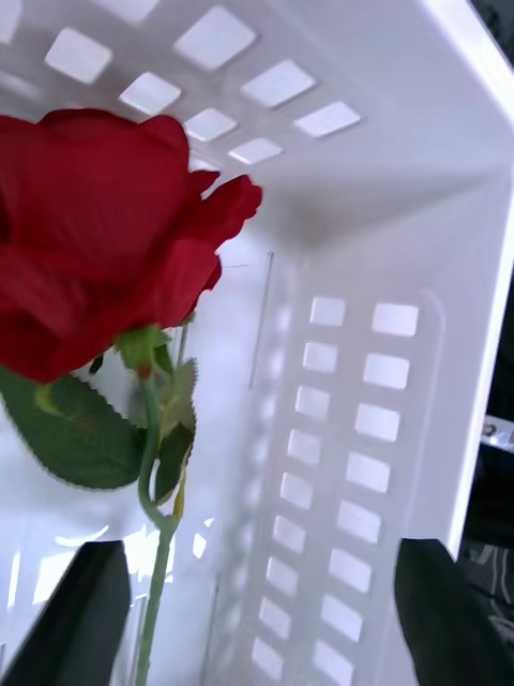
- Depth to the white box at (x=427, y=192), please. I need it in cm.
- about 18.2 cm
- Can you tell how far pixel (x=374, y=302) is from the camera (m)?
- about 0.208 m
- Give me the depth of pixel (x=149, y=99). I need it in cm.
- about 14.4 cm
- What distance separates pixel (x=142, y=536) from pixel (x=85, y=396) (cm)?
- about 8.8 cm
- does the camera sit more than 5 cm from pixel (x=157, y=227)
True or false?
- true
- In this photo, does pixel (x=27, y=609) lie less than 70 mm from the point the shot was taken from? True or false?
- false
